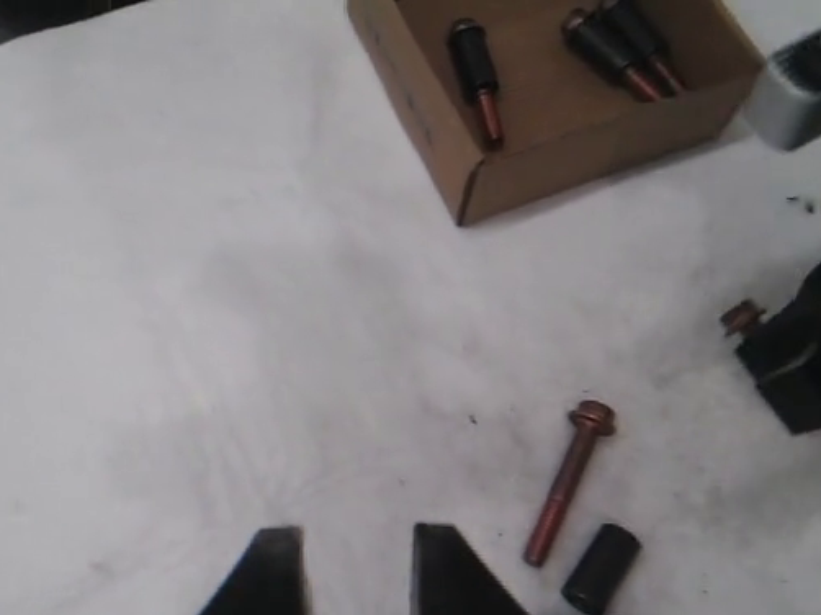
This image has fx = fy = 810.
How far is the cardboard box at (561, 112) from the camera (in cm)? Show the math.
Real size ≈ 15.8 cm
Edge pixels: (396, 112), (735, 112)
Size in pixels = 735 - 396 = 339 px
Depth = focal length * real size / size in pixels = 810 * 15.8 / 339 = 37.8 cm
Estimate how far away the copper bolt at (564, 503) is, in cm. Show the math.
Real size ≈ 7.0 cm
Edge pixels: (546, 561), (598, 403)
Size in pixels = sqrt((598 - 546)^2 + (561 - 403)^2) = 166 px
Depth = focal length * real size / size in pixels = 810 * 7.0 / 166 = 34.2 cm
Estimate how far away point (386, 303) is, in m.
0.366
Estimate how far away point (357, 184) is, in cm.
38.9
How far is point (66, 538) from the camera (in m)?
0.324
